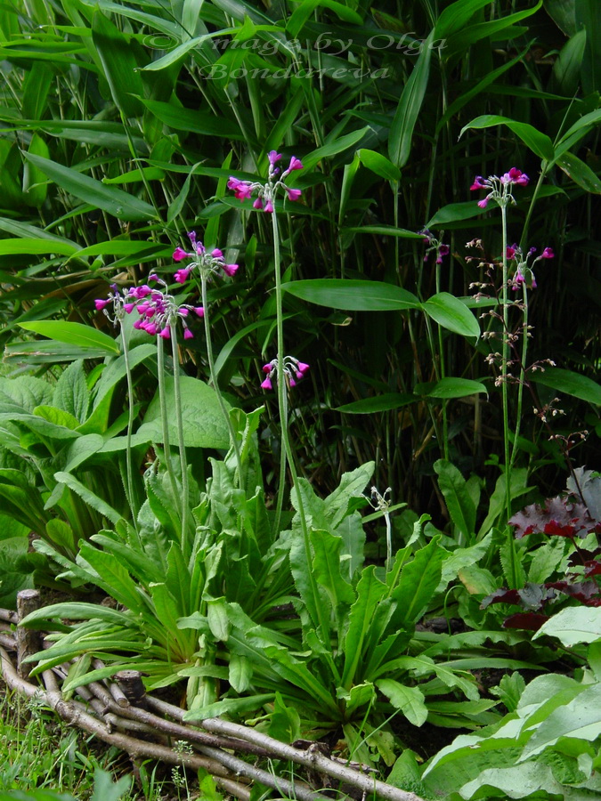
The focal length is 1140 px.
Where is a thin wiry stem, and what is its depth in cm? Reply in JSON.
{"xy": [180, 440], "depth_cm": 144.4}
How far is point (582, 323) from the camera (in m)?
1.777
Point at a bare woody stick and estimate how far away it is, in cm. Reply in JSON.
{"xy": [27, 634], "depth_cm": 149.6}
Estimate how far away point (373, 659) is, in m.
1.355
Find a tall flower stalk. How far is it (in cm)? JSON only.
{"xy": [281, 360], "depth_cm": 127.2}
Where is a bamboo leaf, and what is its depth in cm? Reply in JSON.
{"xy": [410, 107], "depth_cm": 150.9}
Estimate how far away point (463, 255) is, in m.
1.711
